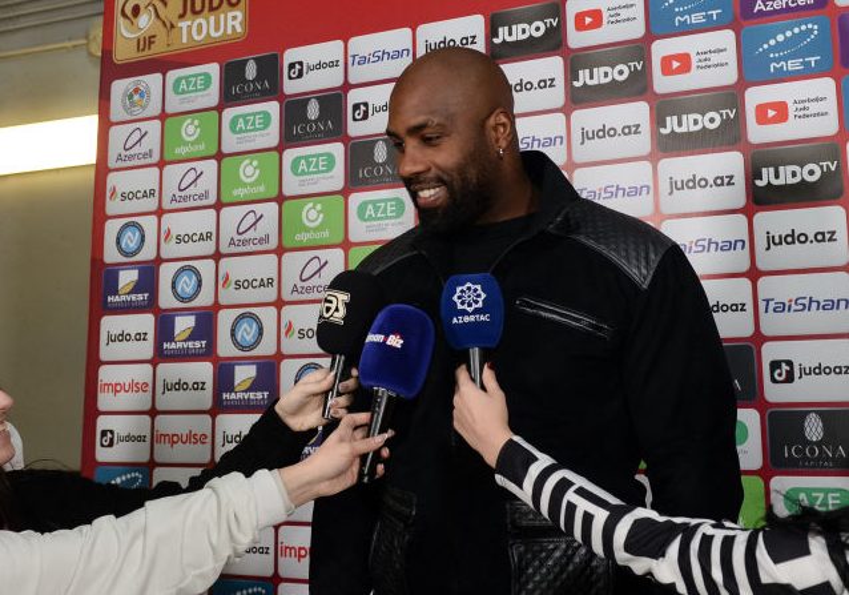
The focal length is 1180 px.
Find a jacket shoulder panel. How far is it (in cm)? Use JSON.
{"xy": [615, 237], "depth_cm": 166.5}
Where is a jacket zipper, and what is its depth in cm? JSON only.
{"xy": [564, 316], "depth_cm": 162.7}
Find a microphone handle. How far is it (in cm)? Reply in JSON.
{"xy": [375, 429], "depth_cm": 146.4}
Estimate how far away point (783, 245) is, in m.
2.154
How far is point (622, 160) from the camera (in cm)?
229.8
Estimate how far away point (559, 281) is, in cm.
165.6
